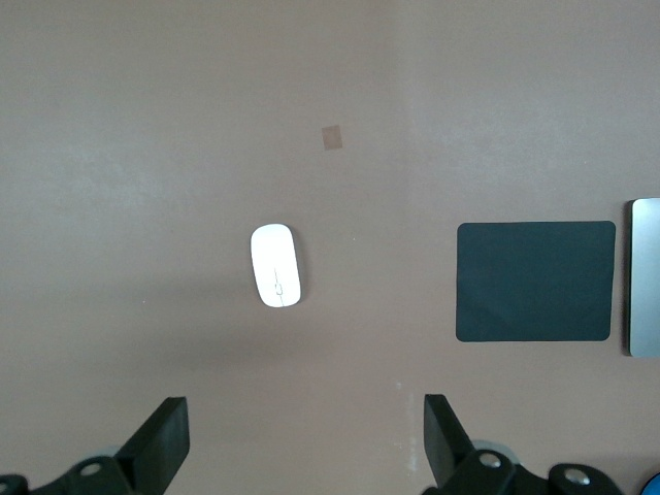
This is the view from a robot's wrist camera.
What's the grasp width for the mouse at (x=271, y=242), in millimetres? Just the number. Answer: 58
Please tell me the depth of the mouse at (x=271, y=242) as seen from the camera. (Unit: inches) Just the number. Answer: 20.7
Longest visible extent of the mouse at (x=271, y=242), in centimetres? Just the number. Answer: 11.3
